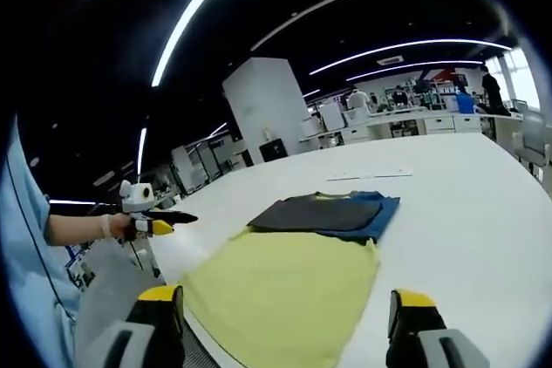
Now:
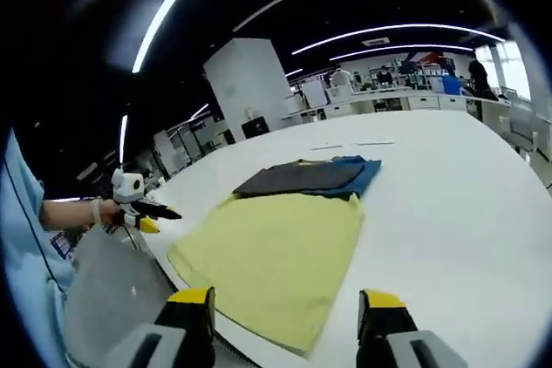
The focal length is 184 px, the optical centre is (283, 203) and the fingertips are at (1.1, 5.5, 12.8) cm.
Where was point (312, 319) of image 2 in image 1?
out of view
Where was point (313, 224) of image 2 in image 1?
[327, 270]
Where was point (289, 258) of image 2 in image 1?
[301, 306]
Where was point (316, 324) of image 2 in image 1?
out of view
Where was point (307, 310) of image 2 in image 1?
[315, 362]
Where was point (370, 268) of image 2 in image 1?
[382, 319]
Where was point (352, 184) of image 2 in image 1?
[370, 226]
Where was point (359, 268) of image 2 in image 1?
[371, 320]
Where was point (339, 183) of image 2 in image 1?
[356, 224]
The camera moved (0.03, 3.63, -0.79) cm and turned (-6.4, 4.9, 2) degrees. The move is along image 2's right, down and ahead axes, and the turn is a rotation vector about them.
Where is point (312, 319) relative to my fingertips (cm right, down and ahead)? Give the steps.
In image 1: out of view, so can't triangulate
Depth by eye ≈ 15.1 cm
Right of the camera ≈ 2.8 cm
Down from the camera ≈ 11.1 cm
From the fingertips = (right, down, depth) - fingertips = (2.8, 11.1, 15.1) - (1.1, 5.5, 12.8) = (1.7, 5.6, 2.3) cm
Would closing now pinch that exact spot? no
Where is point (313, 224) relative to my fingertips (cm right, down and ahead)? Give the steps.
In image 1: (327, 270)
Lens distortion: too large to triangulate
Depth by eye ≈ 27.4 cm
Right of the camera = (x - centre x) * depth / focal length = (313 - 283) * 27.4 / 184 = 4.5 cm
Down from the camera = (y - centre y) * depth / focal length = (224 - 203) * 27.4 / 184 = 3.1 cm
From the fingertips = (right, down, depth) - fingertips = (4.5, 3.1, 27.4) - (1.1, 5.5, 12.8) = (3.4, -2.4, 14.6) cm
Would closing now pinch that exact spot? no
